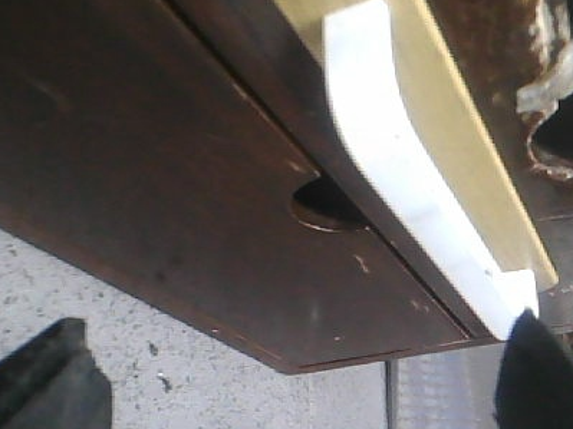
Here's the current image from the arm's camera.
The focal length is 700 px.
depth from camera for the surface at column 504, row 313
Use centimetres.

About 22.0 centimeters

Distance from the surface at column 220, row 243 to the surface at column 432, row 246? Use centimetres.

About 9.4 centimeters

Looking at this photo, what's the depth of the surface at column 348, row 185? Use centimetres.

About 21.9 centimeters

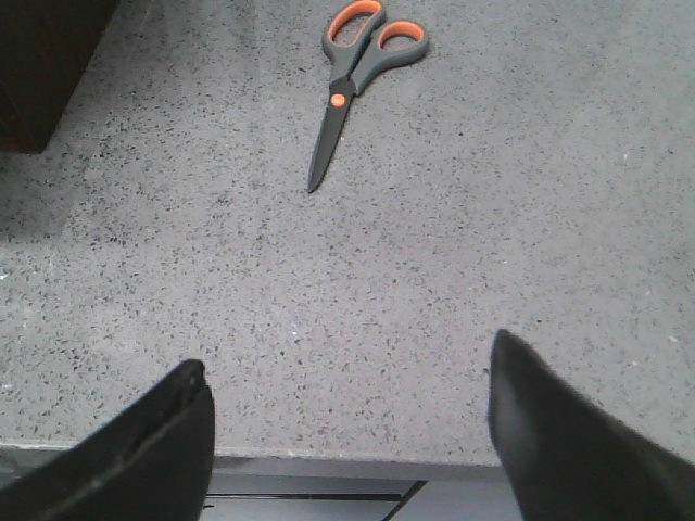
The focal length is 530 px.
depth from camera for the surface at column 504, row 159
Use centimetres.

About 35.9 centimeters

Distance from the surface at column 286, row 276 to the surface at column 149, row 166? Use centimetres.

About 11.4 centimeters

Looking at this photo, what's the depth of the surface at column 531, row 428? Use centimetres.

About 9.5 centimeters

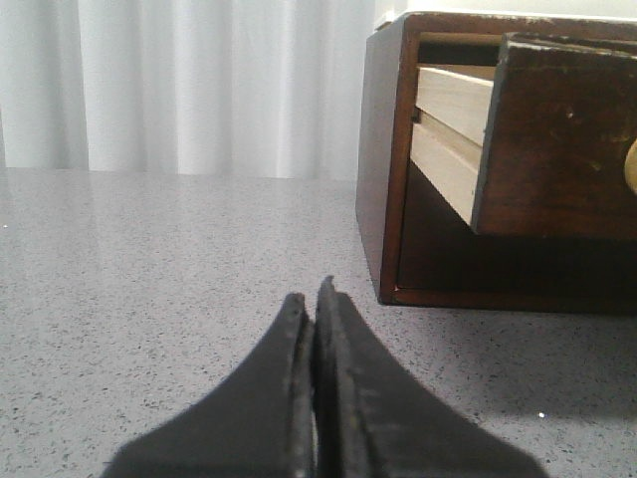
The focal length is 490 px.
depth from camera for the surface at column 603, row 380
Use centimetres.

About 29.3 centimeters

Distance from the surface at column 339, row 68 to the surface at column 603, row 380? Use centimetres.

About 56.6 centimeters

Looking at this photo, what's the depth of the surface at column 356, row 17? Use centimetres.

About 71.5 centimeters

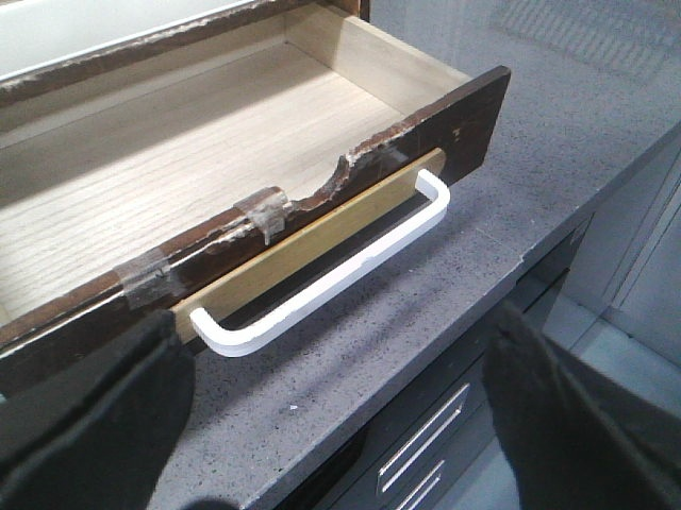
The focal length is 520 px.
depth from camera for the surface at column 259, row 289
Use centimetres.

About 26.0 centimeters

Distance from the surface at column 259, row 289 to the surface at column 303, row 358? Use centimetres.

About 14.9 centimeters

Looking at this photo, what's the depth of the surface at column 237, row 235? Use centimetres.

About 23.6 centimeters

